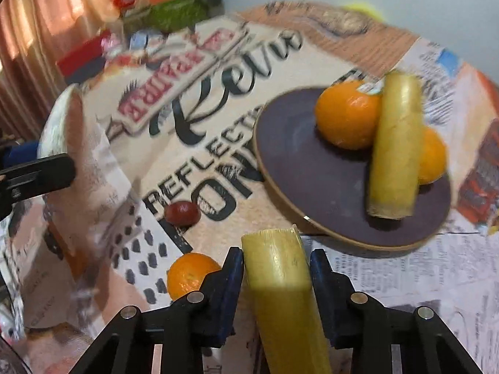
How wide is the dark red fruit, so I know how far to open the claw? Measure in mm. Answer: 20 millimeters
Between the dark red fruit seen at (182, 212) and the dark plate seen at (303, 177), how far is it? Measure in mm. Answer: 94 millimeters
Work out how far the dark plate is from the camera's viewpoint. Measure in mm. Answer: 170 millimeters
